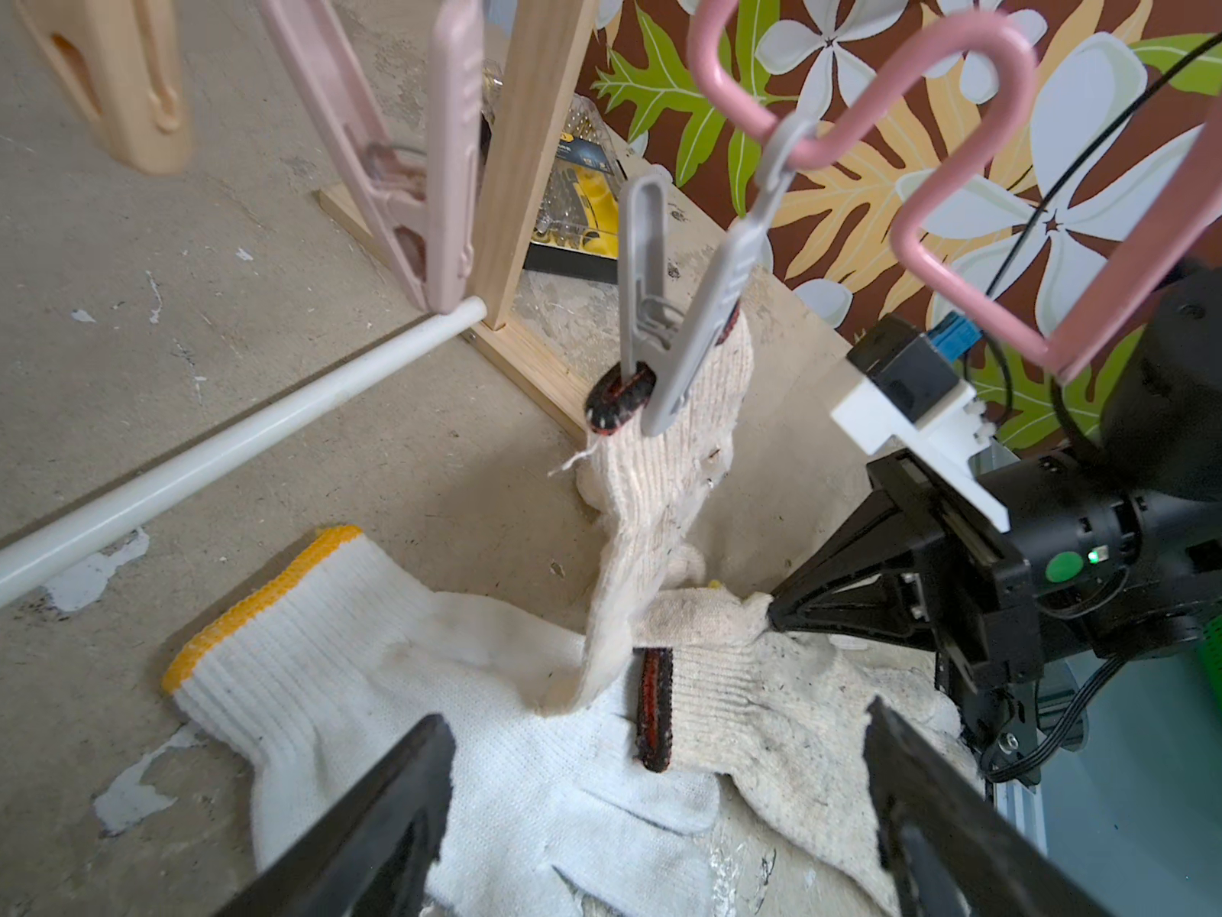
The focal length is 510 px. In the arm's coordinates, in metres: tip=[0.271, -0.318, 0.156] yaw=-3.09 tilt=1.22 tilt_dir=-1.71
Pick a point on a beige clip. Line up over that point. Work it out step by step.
Beige clip: pixel (108, 43)
Where the gripper would land: (496, 823)
Gap right in the picture ≈ -0.108 m
Gap up in the picture ≈ 0.064 m
Picture right, in the arm's axes = (cos(yaw), sin(yaw)) = (cos(-3.09), sin(-3.09)) = (-0.999, -0.052)
Picture up, in the arm's axes = (-sin(yaw), cos(yaw)) = (0.052, -0.999)
Move = gap right × picture right + gap up × picture up = -0.108 × (-0.999, -0.052) + 0.064 × (0.052, -0.999) = (0.111, -0.058) m
New position = tip + move = (0.271, -0.318) + (0.111, -0.058) = (0.382, -0.376) m
Distance to move = √(0.111² + (-0.058)²) = 0.125 m
Lined up to begin with (within 0.02 m)? 0.125 ≥ 0.02, so no
